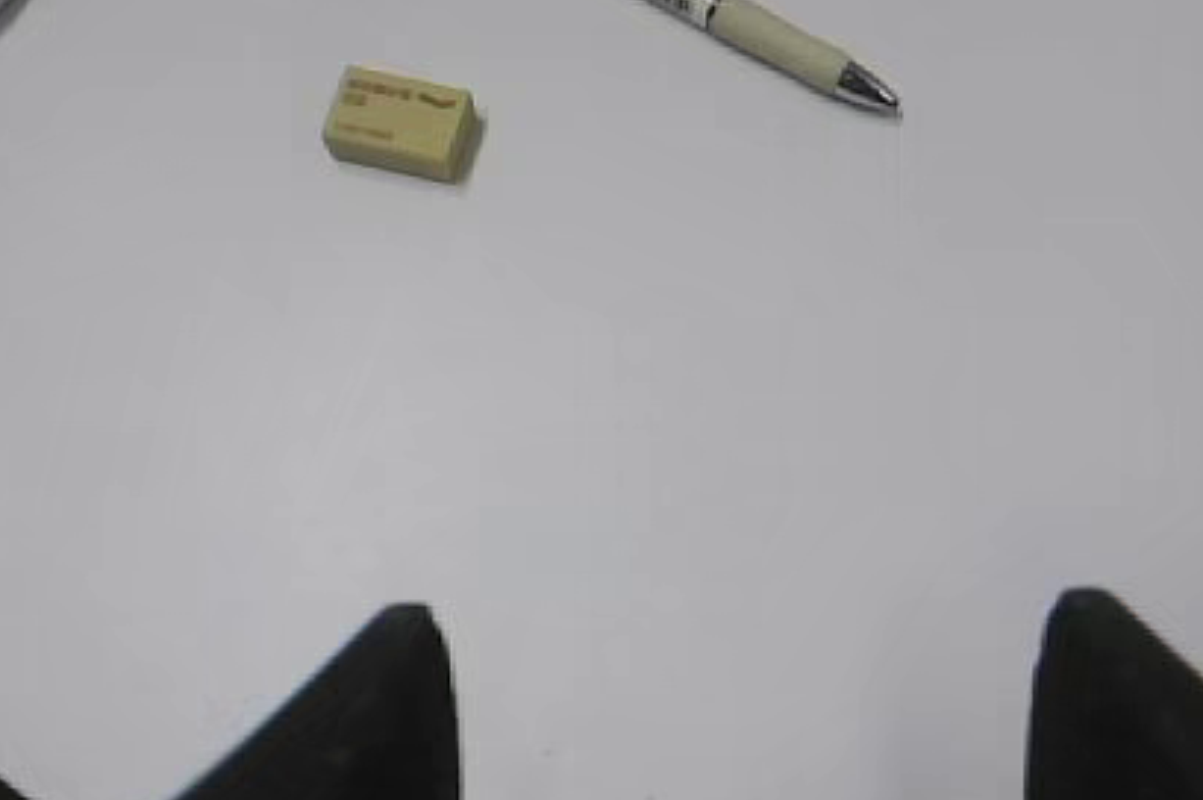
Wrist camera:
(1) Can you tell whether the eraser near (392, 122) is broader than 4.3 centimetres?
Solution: no
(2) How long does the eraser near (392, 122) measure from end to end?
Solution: 3.4 centimetres
